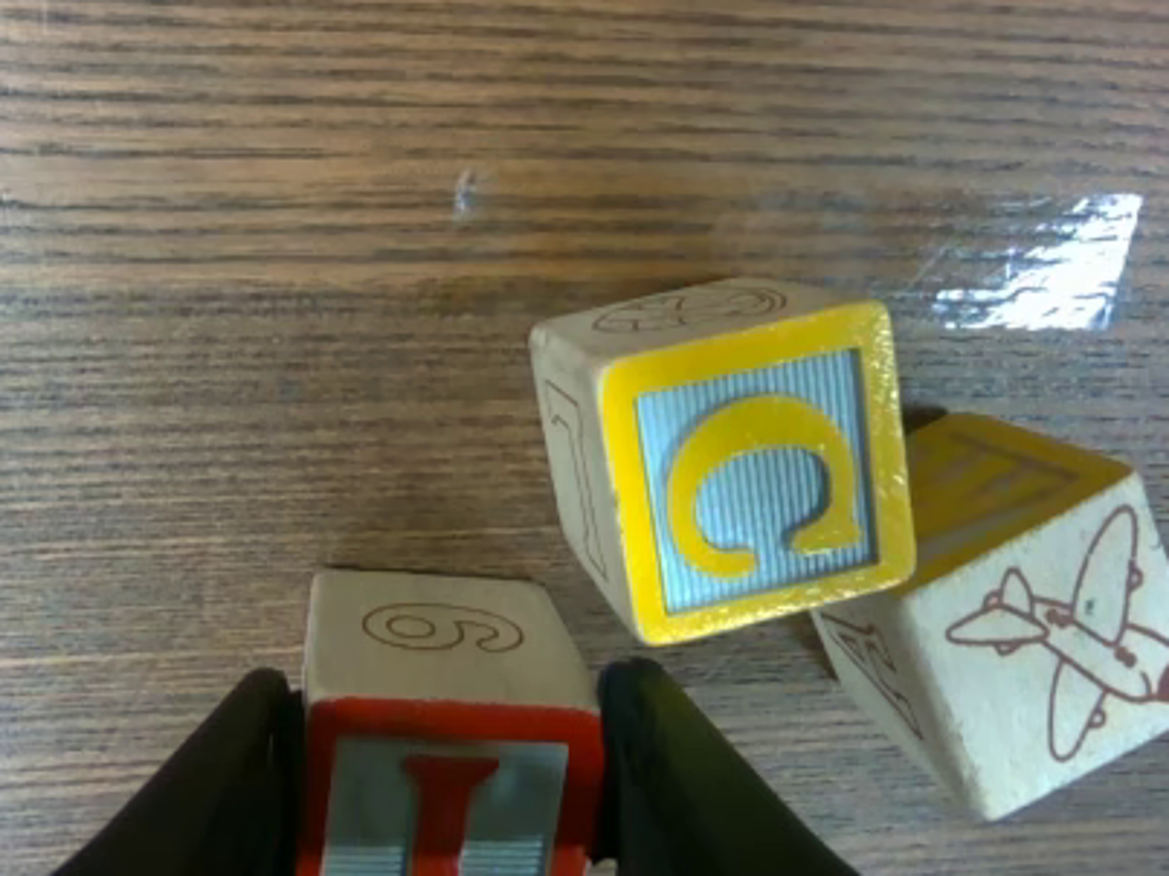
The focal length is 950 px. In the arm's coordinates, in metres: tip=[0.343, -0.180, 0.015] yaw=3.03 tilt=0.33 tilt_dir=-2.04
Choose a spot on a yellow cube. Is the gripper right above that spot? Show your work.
Yellow cube: pixel (715, 384)
Going straight down, the gripper lands at: (443, 716)
Offset right in the picture ~ 0.024 m
Offset up in the picture ~ 0.035 m
Picture right, in the arm's axes = (cos(yaw), sin(yaw)) = (cos(3.03), sin(3.03)) = (-0.994, 0.111)
Picture up, in the arm's axes = (-sin(yaw), cos(yaw)) = (-0.111, -0.994)
Move = offset right * picture right + offset up * picture up = 0.024 * (-0.994, 0.111) + 0.035 * (-0.111, -0.994) = (-0.028, -0.032) m
Target = tip + move = (0.343, -0.180) + (-0.028, -0.032) = (0.315, -0.212) m
Length of the move = sqrt((-0.028)**2 + (-0.032)**2) = 0.043 m
Lined up (within 0.02 m)? 0.043 >= 0.02, so no
